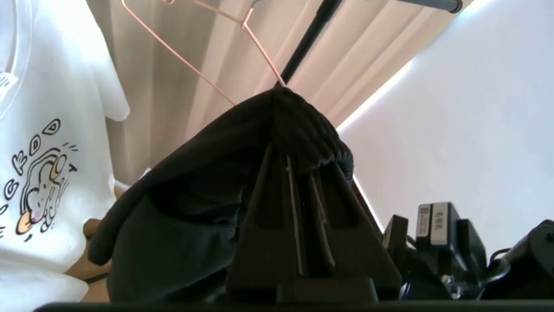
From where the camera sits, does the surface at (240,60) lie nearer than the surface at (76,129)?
no
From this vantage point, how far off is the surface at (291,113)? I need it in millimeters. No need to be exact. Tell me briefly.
Around 115 millimetres.
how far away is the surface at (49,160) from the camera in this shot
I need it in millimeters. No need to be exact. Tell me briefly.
Looks like 482 millimetres.
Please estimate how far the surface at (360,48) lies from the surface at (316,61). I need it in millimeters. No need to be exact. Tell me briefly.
Best guess: 183 millimetres.
